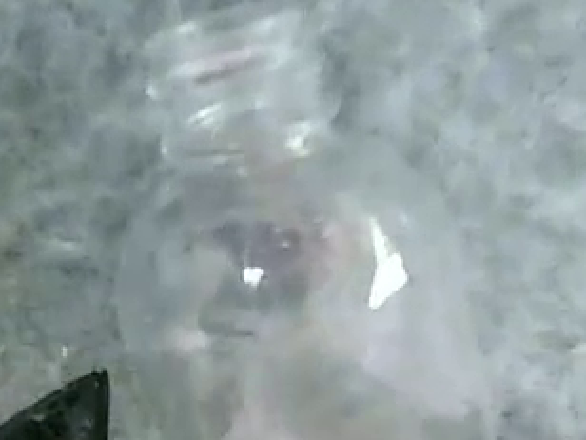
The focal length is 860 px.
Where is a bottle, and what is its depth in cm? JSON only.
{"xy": [293, 313], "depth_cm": 12.3}
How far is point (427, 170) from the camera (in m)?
0.134
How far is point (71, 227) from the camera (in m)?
0.127
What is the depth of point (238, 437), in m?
0.128
